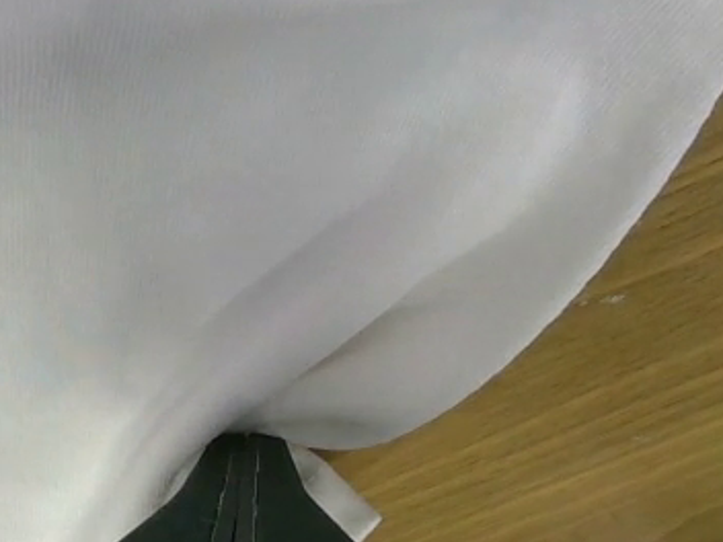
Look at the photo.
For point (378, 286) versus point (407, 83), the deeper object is point (378, 286).
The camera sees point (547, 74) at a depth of 109 millimeters.
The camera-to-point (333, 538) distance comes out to 89 millimeters.
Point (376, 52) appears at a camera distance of 102 millimeters.
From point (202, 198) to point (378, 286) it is 32 millimeters.
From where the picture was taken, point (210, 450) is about 125 millimeters away.
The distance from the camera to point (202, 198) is 111 millimeters.
